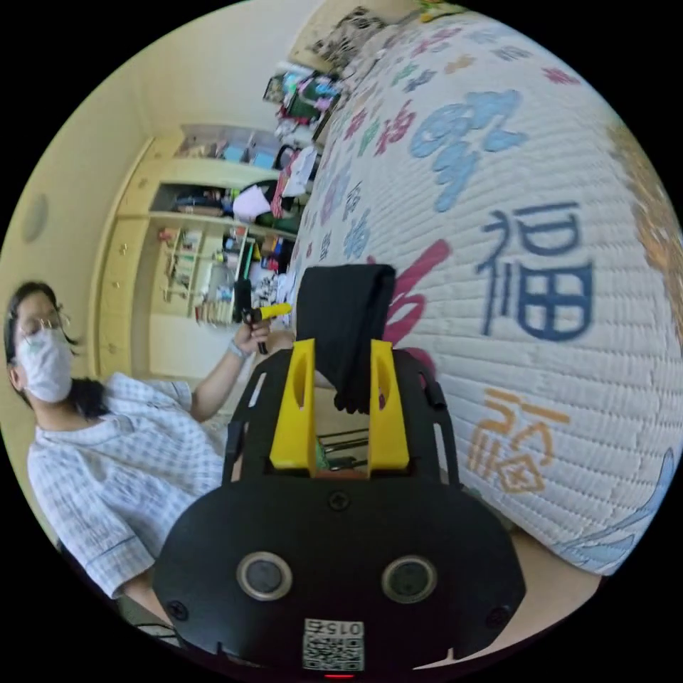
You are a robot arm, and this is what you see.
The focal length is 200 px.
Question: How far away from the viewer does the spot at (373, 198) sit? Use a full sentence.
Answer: From where the picture was taken, the spot at (373, 198) is about 0.250 meters away.

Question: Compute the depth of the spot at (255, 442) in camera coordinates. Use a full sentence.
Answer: In this image, the depth of the spot at (255, 442) is roughly 0.064 meters.

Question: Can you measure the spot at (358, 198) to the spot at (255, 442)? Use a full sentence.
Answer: A string stretched from the spot at (358, 198) to the spot at (255, 442) would measure 0.387 meters.

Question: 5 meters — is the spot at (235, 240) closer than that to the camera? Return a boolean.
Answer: True

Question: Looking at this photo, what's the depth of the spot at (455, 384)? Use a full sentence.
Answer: In this image, the depth of the spot at (455, 384) is roughly 0.125 meters.

